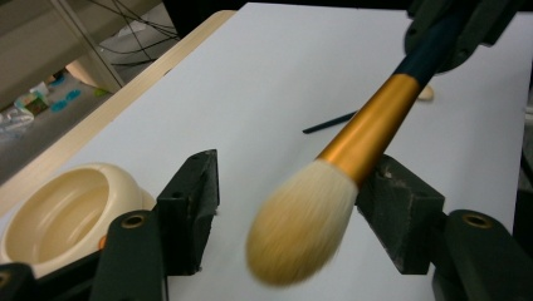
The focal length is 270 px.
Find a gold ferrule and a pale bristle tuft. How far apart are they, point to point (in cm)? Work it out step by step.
Gold ferrule: pixel (353, 151), depth ≈ 8.6 cm
Pale bristle tuft: pixel (301, 222), depth ≈ 7.5 cm
Gap across the image ≈ 2.7 cm
Depth gap = 8.6 - 7.5 = 1.1 cm
Straight-line distance = √(gap across the image² + depth gap²) = √(2.7² + 1.1²) = 2.9 cm
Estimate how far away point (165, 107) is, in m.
0.424
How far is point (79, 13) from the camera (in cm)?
136.2
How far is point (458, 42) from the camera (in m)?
0.108
